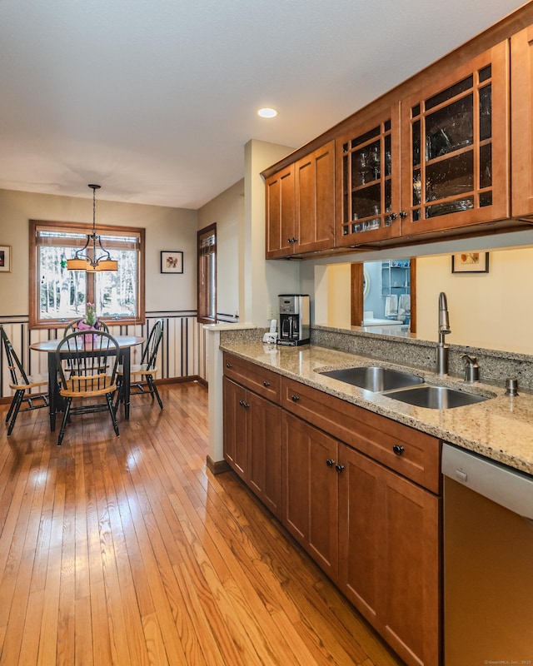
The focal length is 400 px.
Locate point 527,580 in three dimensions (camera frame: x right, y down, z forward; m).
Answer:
(0.65, 0.61, 0.98)

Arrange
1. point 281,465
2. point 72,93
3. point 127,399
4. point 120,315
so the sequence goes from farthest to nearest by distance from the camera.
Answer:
point 120,315, point 127,399, point 72,93, point 281,465

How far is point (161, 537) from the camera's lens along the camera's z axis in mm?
2146

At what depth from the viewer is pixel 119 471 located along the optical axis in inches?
116

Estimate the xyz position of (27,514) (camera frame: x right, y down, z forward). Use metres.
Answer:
(-1.43, 1.09, 2.37)

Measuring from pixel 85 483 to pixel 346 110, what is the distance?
316cm

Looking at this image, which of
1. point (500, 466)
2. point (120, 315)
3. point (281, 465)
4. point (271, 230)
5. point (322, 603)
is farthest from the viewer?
point (120, 315)

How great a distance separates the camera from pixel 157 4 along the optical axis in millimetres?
1725

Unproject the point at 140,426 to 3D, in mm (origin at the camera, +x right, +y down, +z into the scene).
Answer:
(-1255, 932, 3945)

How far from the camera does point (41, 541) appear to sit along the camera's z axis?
2113 mm

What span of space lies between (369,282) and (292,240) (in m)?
2.22

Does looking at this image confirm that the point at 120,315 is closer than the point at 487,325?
No

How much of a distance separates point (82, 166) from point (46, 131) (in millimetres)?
843

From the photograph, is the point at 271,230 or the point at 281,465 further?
the point at 271,230

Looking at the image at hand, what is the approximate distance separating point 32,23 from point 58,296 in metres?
3.78

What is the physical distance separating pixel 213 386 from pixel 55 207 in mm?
3680

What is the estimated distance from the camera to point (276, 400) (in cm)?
212

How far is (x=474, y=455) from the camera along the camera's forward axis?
1.07 metres

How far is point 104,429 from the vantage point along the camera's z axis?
3.88 meters

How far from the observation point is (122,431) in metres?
3.82

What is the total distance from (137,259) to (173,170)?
1886 millimetres

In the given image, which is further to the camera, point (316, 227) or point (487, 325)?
point (487, 325)

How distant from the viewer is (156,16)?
179 cm
